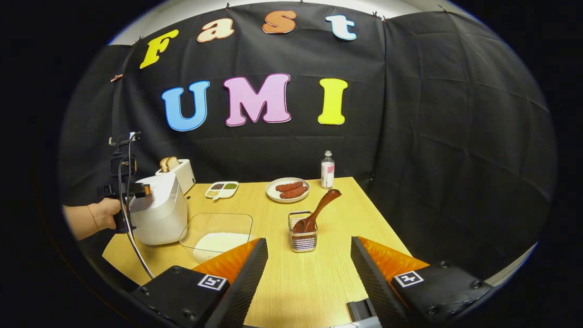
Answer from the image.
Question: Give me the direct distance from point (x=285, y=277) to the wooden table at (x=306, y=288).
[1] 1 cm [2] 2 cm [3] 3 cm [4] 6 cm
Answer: [4]

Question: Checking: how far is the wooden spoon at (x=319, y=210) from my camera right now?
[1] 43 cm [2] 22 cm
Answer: [1]

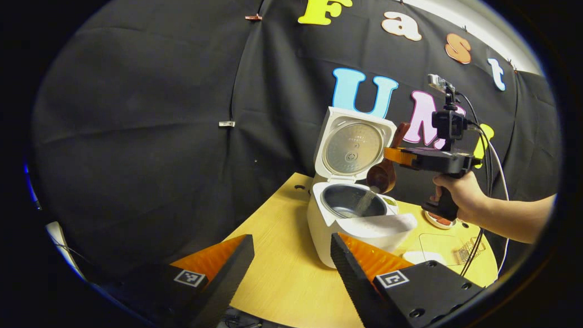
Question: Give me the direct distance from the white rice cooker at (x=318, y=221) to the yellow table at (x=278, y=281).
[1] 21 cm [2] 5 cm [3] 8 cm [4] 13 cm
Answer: [1]

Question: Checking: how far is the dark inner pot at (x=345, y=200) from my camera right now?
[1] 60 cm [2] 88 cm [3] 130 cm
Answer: [1]

